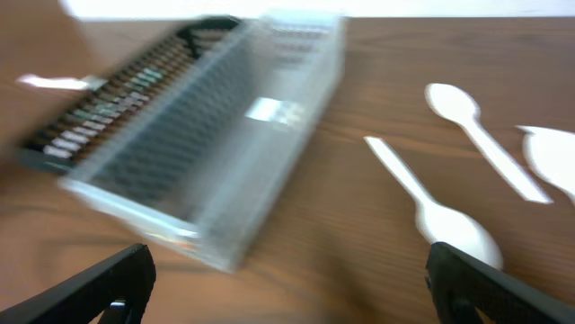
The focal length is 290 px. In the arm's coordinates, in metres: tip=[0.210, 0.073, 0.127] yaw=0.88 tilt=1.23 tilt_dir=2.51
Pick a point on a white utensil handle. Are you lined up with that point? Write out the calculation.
White utensil handle: pixel (514, 175)
Spot straight below the gripper: below the image
Offset right in the image ≈ 0.189 m
Offset up in the image ≈ 0.139 m
Image right, in the arm's axes = (cos(yaw), sin(yaw)) = (cos(0.88), sin(0.88)) = (0.637, 0.771)
Image up, in the arm's axes = (-sin(yaw), cos(yaw)) = (-0.771, 0.637)
Move = offset right × image right + offset up × image up = 0.189 × (0.637, 0.771) + 0.139 × (-0.771, 0.637) = (0.013, 0.234) m
Goal = tip + move = (0.210, 0.073) + (0.013, 0.234) = (0.223, 0.307) m
Distance to move = √(0.013² + 0.234²) = 0.234 m
Lined up (within 0.02 m)? 0.234 ≥ 0.02, so no
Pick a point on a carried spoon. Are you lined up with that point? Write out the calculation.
Carried spoon: pixel (548, 143)
Spot straight below the gripper: below the image
Offset right in the image ≈ 0.237 m
Offset up in the image ≈ 0.172 m
Image right, in the arm's axes = (cos(yaw), sin(yaw)) = (cos(0.88), sin(0.88)) = (0.637, 0.771)
Image up, in the arm's axes = (-sin(yaw), cos(yaw)) = (-0.771, 0.637)
Move = offset right × image right + offset up × image up = 0.237 × (0.637, 0.771) + 0.172 × (-0.771, 0.637) = (0.018, 0.292) m
Goal = tip + move = (0.210, 0.073) + (0.018, 0.292) = (0.228, 0.365) m
Distance to move = √(0.018² + 0.292²) = 0.293 m
Lined up (within 0.02 m)? 0.293 ≥ 0.02, so no
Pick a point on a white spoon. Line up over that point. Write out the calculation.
White spoon: pixel (452, 103)
Spot straight below the gripper: below the image
Offset right in the image ≈ 0.176 m
Offset up in the image ≈ 0.250 m
Image right, in the arm's axes = (cos(yaw), sin(yaw)) = (cos(0.88), sin(0.88)) = (0.637, 0.771)
Image up, in the arm's axes = (-sin(yaw), cos(yaw)) = (-0.771, 0.637)
Move = offset right × image right + offset up × image up = 0.176 × (0.637, 0.771) + 0.250 × (-0.771, 0.637) = (-0.081, 0.295) m
Goal = tip + move = (0.210, 0.073) + (-0.081, 0.295) = (0.129, 0.368) m
Distance to move = √((-0.081)² + 0.295²) = 0.306 m
Lined up before moving (within 0.02 m)? 0.306 ≥ 0.02, so no
